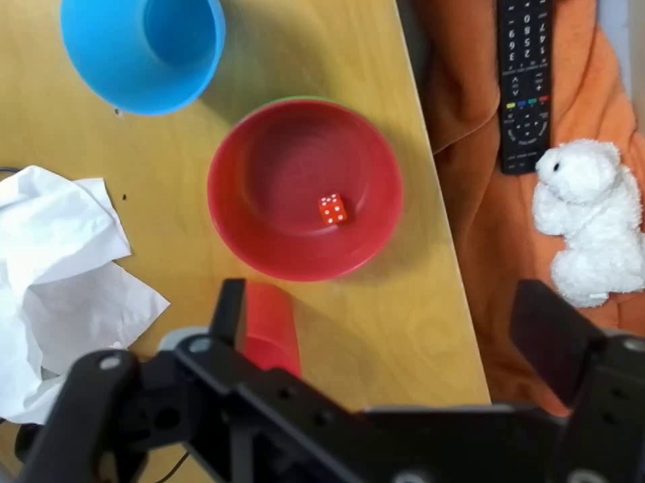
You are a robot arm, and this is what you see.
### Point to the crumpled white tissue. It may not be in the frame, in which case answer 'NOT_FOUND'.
x=1, y=296

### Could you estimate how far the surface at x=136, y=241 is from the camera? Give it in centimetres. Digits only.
37.4

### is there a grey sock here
No

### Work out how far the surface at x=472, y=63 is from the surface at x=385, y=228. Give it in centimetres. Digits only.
26.0

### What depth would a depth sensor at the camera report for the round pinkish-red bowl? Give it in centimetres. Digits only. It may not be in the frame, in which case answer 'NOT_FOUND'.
33.8

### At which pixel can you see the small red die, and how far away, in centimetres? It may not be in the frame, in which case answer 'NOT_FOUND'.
x=331, y=209, 34.2 cm

